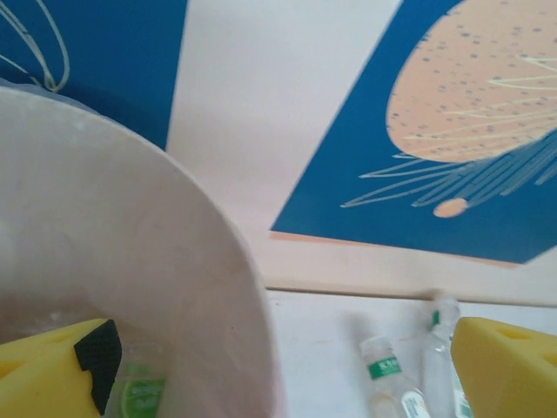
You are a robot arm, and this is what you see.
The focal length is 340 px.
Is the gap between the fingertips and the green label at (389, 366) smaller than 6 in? no
